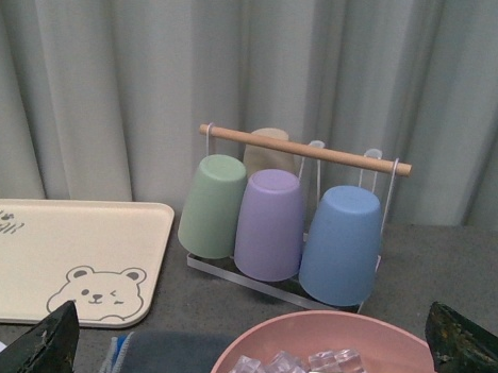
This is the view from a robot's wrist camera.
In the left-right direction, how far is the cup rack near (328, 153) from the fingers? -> Right: 4.9 in.
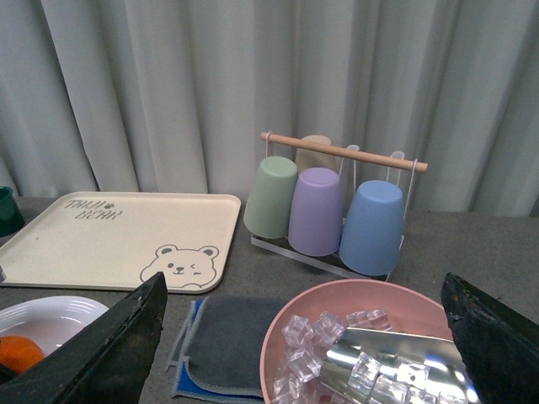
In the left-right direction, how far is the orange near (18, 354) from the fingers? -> Left: 10.2 in.
